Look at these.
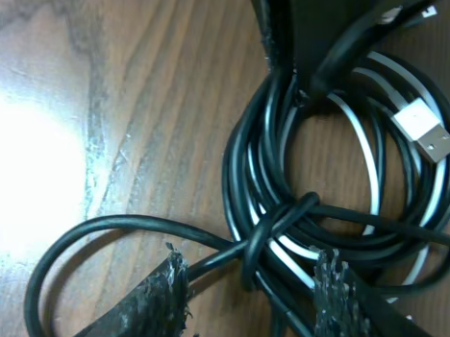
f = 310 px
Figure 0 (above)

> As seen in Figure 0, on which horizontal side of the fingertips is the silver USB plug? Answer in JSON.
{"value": "right"}
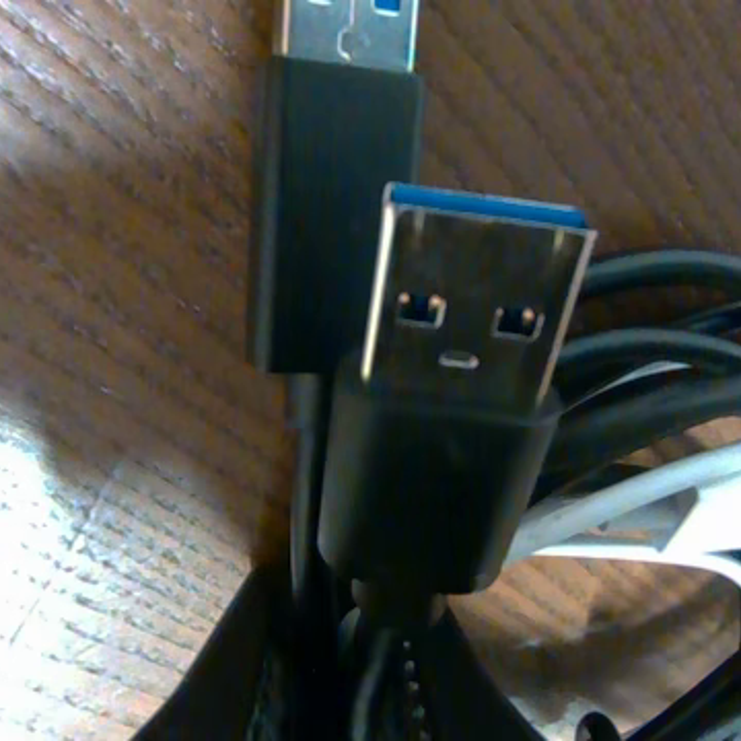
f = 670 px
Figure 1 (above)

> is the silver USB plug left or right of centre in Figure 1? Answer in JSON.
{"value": "right"}
